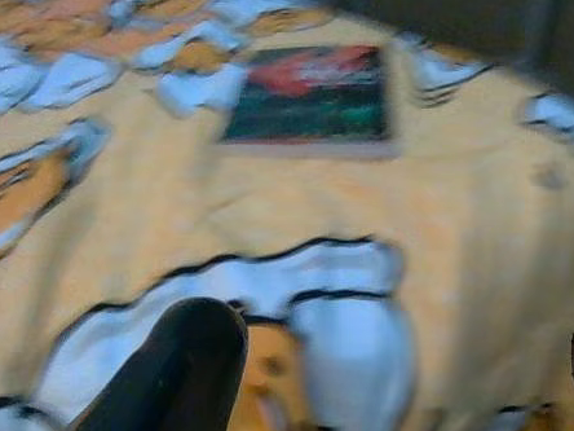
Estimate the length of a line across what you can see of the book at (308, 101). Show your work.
Physical size ≈ 13.2 cm
Endpoints: (238, 101), (385, 101)
Size in pixels = 385 - 238 = 147 px
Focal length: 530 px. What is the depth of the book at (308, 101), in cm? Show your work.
Depth = focal length × physical size / size in pixels = 530 × 13.2 / 147 = 47.6 cm
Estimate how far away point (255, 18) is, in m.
0.66
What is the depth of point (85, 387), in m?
0.27
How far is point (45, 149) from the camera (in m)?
0.41
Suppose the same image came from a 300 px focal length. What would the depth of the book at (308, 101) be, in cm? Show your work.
Depth = focal length × physical size / size in pixels = 300 × 13.2 / 147 = 26.9 cm
